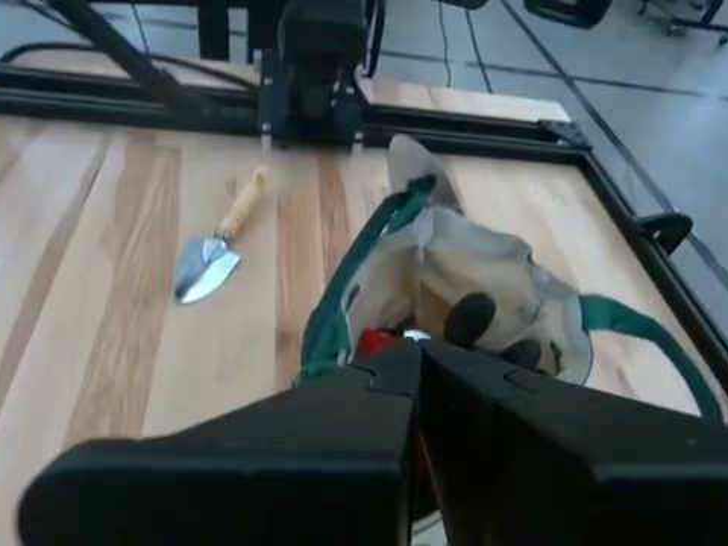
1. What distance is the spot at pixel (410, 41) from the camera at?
Approx. 3057 mm
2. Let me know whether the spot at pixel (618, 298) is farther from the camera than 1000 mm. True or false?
False
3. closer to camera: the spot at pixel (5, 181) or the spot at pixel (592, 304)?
The spot at pixel (592, 304)
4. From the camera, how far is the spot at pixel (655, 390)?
Approx. 426 mm
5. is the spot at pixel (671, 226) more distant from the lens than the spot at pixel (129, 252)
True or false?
True
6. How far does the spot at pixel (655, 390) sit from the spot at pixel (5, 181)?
Approx. 624 mm
